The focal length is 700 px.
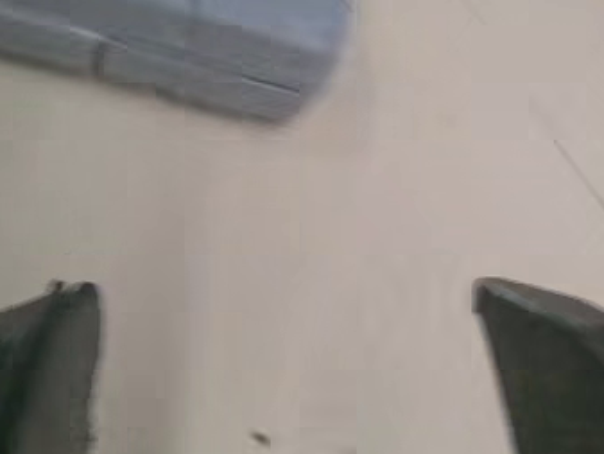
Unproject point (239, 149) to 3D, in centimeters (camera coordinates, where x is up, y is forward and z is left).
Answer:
(2.5, 23.3, 2.1)

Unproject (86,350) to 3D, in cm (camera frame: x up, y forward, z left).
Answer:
(-1.6, 9.1, 2.8)

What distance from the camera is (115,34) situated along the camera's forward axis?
0.673 feet

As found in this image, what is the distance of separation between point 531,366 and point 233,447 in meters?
0.109

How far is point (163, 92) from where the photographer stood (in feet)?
0.753

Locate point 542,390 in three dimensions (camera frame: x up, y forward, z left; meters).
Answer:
(-0.019, 0.085, -0.028)

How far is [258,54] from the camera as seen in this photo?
8.50 inches

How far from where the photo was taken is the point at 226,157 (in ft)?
0.752

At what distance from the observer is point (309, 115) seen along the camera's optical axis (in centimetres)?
25.3

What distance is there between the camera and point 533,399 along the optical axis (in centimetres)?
8.7

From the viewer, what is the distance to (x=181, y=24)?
20.4cm

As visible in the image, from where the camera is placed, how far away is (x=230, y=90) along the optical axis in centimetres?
22.6

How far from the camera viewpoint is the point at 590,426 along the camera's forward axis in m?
0.074
